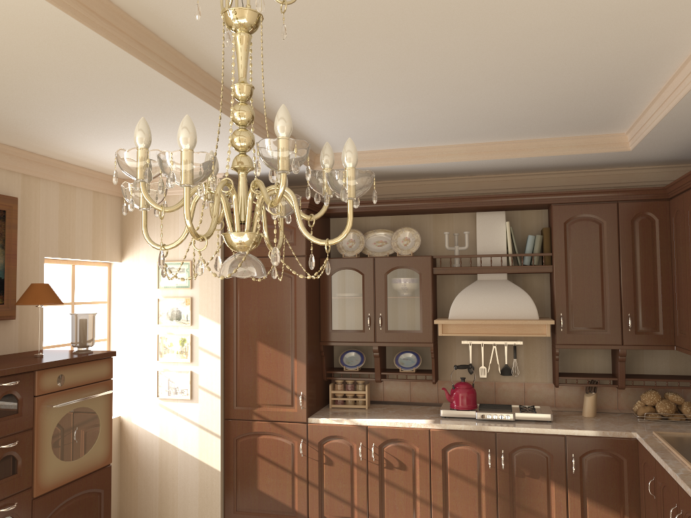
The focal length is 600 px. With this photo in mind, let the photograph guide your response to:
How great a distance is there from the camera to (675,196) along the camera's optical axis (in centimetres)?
370

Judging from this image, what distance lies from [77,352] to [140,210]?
2333 mm

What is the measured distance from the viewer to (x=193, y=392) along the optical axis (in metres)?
4.16

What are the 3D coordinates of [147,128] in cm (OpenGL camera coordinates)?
(-38, 25, -115)

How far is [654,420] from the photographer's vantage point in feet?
12.4

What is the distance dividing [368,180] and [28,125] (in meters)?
2.41

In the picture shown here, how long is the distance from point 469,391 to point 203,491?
193 cm

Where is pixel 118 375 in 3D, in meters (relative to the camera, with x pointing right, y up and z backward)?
(-1.63, -0.84, -4.30)

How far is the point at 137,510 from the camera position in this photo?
4.21 meters

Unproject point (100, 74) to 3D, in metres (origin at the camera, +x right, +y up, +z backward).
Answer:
(-0.92, 0.69, -2.24)

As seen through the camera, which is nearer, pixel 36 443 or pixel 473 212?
pixel 36 443

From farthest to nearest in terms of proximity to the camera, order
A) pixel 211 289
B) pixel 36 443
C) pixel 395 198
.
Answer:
1. pixel 395 198
2. pixel 211 289
3. pixel 36 443

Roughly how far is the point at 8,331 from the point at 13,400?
0.71 meters

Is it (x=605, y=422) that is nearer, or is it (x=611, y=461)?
(x=611, y=461)

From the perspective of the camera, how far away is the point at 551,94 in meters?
2.84

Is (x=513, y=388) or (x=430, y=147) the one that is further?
(x=513, y=388)

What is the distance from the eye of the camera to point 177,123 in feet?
9.54

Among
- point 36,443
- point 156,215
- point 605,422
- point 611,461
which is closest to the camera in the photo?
point 156,215

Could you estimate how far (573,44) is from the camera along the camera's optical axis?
7.40ft

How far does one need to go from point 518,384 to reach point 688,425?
1.05 m

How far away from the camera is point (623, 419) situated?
12.6ft

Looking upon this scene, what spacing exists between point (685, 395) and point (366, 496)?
87.0 inches

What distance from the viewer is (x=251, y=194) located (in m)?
1.21
